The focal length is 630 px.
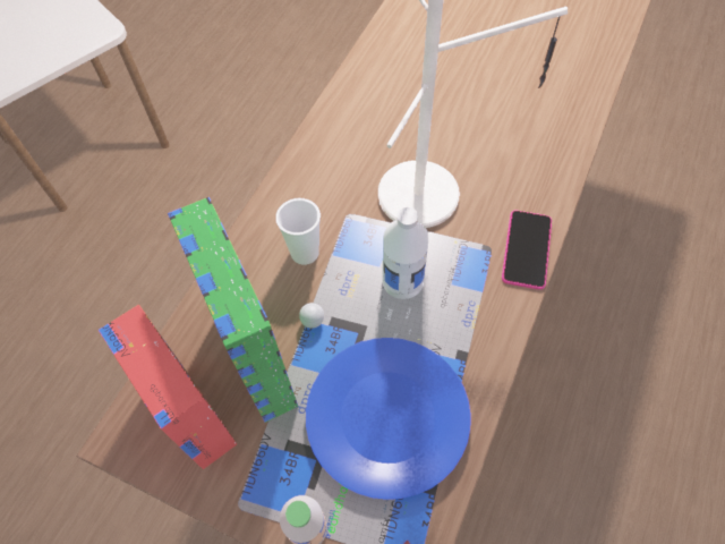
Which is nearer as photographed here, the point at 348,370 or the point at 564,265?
the point at 348,370

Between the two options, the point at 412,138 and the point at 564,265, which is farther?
the point at 564,265

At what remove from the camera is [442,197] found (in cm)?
113.9

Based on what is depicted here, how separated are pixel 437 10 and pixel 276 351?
1.563ft

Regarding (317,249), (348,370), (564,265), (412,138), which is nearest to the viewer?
(348,370)

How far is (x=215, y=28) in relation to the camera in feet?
7.872

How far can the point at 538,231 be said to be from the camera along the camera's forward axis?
110.7 centimetres

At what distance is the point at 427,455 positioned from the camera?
36.09 inches

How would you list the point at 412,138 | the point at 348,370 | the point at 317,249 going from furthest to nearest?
1. the point at 412,138
2. the point at 317,249
3. the point at 348,370

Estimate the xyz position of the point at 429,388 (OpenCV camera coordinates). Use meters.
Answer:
(0.103, 0.178, 0.968)

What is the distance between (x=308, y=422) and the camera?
934mm

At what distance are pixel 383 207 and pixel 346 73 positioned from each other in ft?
1.194

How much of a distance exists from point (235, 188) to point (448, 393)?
1.269 meters

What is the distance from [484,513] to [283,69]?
5.321 feet

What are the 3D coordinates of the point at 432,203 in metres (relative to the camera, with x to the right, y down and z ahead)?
(0.125, -0.123, 1.133)

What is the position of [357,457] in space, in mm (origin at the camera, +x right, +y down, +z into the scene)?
(-7, 269, 919)

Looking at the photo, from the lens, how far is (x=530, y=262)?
1.076m

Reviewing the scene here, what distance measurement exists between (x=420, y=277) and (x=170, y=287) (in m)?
1.055

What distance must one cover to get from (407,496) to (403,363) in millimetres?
202

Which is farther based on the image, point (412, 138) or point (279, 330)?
point (412, 138)

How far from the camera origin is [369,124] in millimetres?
1252

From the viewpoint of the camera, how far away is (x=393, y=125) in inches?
49.19

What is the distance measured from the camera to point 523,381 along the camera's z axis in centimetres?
167.5
